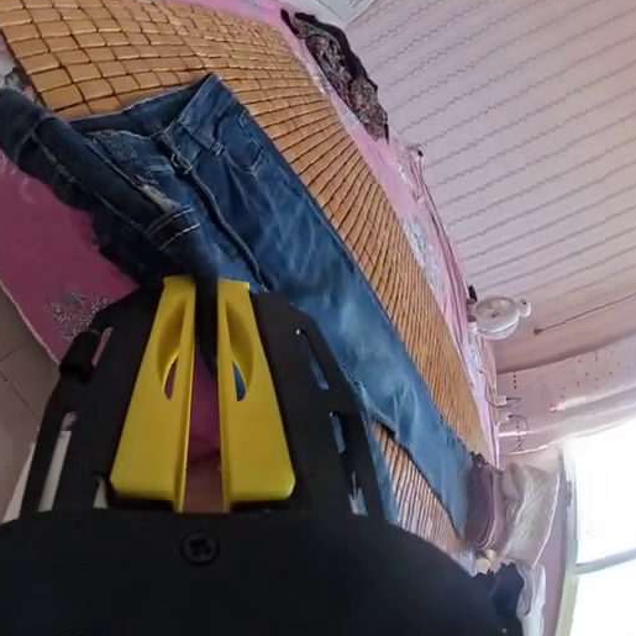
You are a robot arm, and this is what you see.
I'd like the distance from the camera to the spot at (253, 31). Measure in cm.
The camera is 59.0 centimeters from the spot at (253, 31).

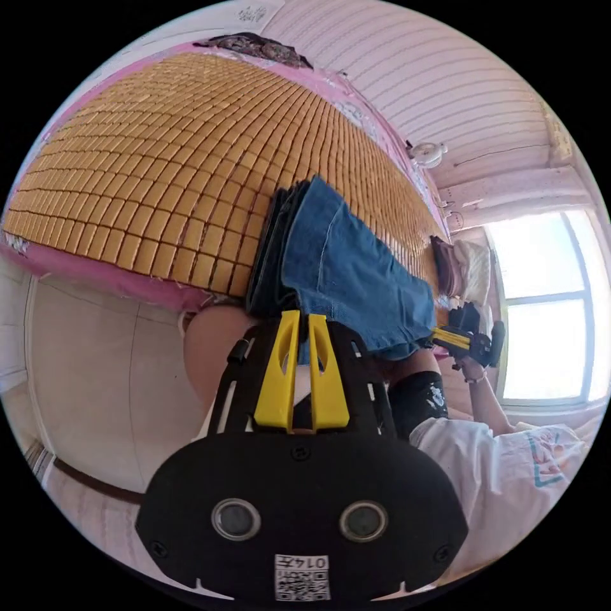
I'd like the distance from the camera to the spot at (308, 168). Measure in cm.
The camera is 27.1 centimeters from the spot at (308, 168).

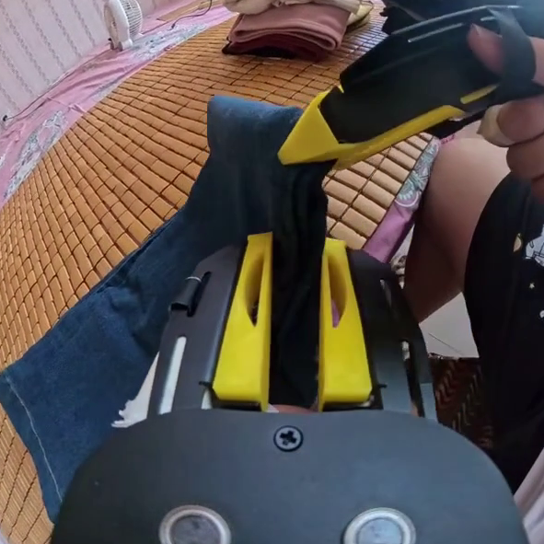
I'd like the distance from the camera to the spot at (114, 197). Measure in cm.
The camera is 35.8 centimeters from the spot at (114, 197).

